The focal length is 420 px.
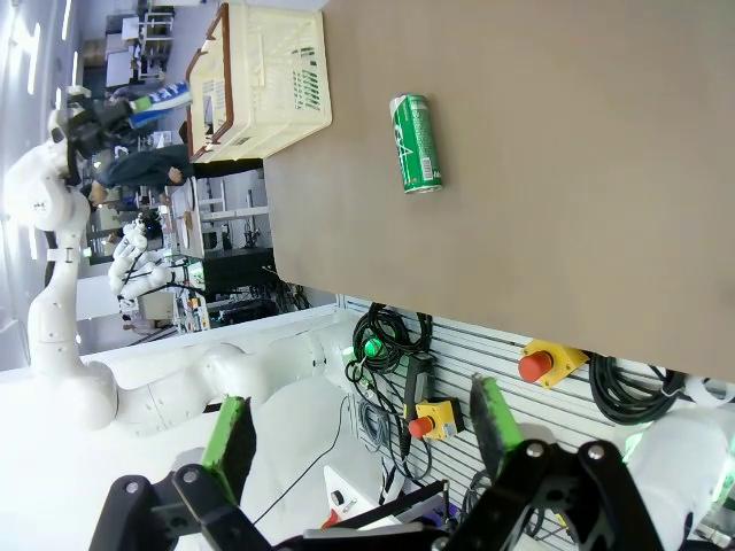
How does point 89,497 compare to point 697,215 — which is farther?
point 89,497

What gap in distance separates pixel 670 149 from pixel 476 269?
11.57 inches

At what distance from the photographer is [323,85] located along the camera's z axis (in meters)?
0.74

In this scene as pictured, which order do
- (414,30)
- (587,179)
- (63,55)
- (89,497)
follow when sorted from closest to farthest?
(587,179) < (414,30) < (89,497) < (63,55)

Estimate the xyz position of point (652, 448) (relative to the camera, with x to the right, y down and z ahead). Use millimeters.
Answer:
(354, 206, 399)

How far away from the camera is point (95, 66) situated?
5.20 metres

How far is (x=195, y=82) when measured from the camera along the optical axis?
0.91m

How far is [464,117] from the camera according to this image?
0.50 meters

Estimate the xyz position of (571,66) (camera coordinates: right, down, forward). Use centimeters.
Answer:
(21.5, -22.7, 35.9)

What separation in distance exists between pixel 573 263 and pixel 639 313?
0.09m

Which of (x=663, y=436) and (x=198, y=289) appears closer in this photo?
(x=663, y=436)

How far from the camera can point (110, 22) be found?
5.09 meters

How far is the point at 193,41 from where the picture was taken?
178.06 inches

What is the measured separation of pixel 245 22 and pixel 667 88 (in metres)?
0.67

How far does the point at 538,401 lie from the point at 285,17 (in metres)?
0.83

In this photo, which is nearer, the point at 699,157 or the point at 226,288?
the point at 699,157

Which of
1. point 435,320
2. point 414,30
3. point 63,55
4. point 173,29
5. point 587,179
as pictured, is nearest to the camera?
point 587,179

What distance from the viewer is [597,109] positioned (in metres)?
0.35

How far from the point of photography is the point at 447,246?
22.51 inches

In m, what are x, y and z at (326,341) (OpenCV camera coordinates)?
(-0.096, 0.142, 0.984)

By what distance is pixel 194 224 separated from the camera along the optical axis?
274.1 cm

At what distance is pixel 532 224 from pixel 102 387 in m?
0.83

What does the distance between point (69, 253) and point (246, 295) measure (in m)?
2.90
